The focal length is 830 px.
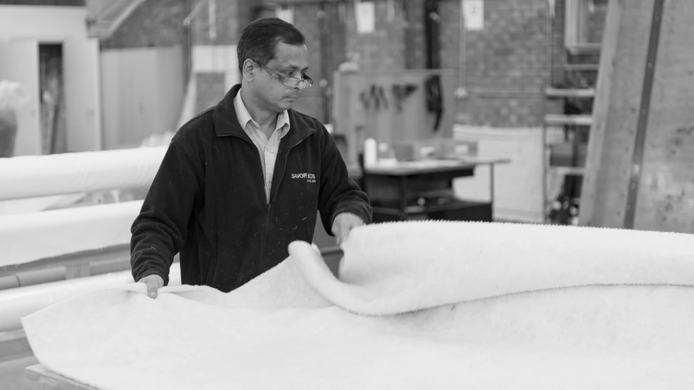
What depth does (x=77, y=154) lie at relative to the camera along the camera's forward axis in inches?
129

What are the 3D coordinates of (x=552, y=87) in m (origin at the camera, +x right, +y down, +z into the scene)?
(2.08, -1.09, 8.41)

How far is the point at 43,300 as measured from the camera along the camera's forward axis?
3061mm

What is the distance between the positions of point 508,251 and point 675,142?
7.74ft

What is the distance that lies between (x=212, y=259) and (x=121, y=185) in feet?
4.27

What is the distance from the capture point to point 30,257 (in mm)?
3152

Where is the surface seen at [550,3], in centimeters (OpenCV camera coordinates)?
(204, -192, 830)

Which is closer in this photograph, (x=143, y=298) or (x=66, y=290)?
(x=143, y=298)

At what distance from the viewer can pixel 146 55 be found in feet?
34.0

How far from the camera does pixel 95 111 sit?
8.81m

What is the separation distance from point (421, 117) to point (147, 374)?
6634mm

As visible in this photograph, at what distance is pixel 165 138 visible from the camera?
6121 mm

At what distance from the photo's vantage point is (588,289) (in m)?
1.63

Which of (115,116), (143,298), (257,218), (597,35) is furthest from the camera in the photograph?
(115,116)

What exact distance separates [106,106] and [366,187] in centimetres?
474

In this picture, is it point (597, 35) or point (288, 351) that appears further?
point (597, 35)

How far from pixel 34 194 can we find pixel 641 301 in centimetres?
227

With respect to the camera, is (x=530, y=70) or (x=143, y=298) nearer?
(x=143, y=298)

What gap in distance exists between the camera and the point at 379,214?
22.8 ft

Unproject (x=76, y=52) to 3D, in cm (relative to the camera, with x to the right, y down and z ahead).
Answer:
(-274, -144, 838)

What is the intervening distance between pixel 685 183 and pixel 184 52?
8.25 m

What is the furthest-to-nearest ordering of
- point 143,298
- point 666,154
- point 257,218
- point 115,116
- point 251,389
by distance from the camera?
point 115,116, point 666,154, point 257,218, point 143,298, point 251,389

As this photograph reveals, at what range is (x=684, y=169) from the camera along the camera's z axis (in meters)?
3.73
